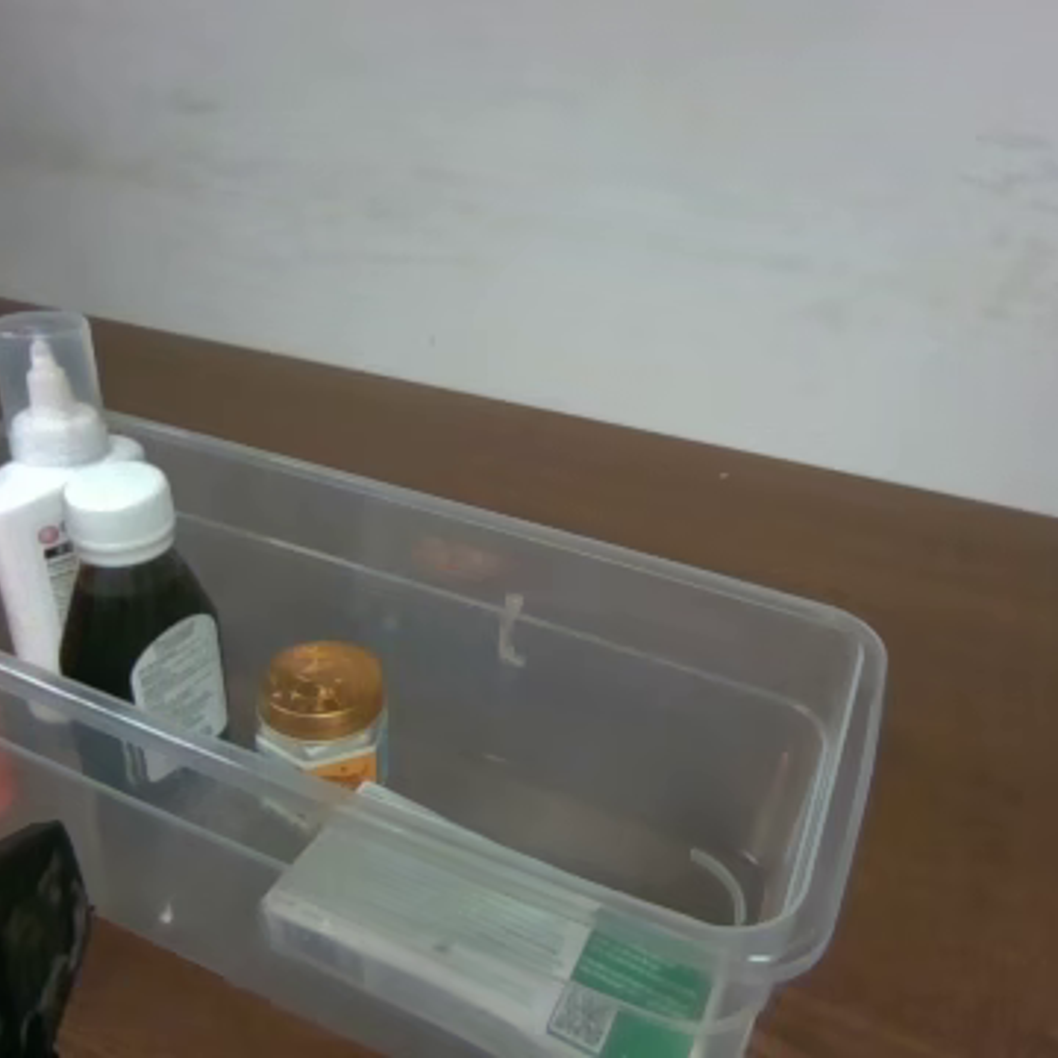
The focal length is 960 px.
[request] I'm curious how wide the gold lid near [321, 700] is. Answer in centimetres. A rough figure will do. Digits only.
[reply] 4
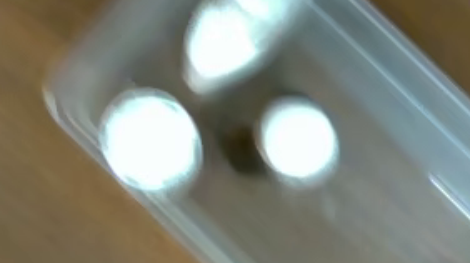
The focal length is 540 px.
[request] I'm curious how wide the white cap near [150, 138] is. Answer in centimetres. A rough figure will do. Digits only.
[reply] 4
